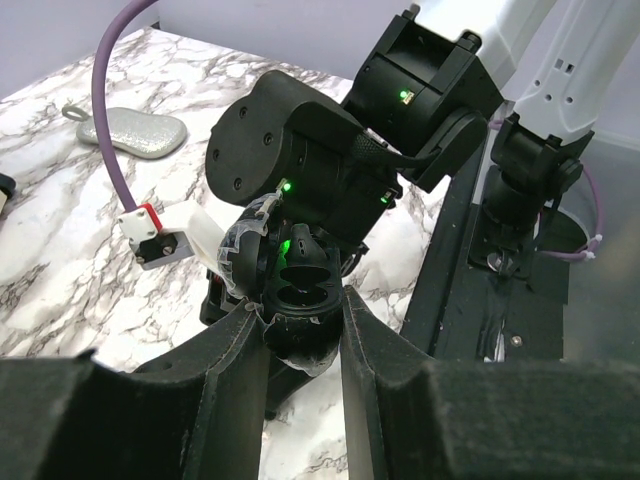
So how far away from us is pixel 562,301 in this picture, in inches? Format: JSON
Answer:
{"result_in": 16.9}
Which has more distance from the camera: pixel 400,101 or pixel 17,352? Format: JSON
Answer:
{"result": "pixel 17,352"}
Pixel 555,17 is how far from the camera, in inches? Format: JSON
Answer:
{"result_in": 22.4}
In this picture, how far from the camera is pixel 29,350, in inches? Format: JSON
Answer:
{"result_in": 14.2}
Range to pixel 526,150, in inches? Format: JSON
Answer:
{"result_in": 15.8}
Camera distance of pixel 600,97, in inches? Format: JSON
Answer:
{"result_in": 14.0}
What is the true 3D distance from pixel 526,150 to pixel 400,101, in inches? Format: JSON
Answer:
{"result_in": 9.5}
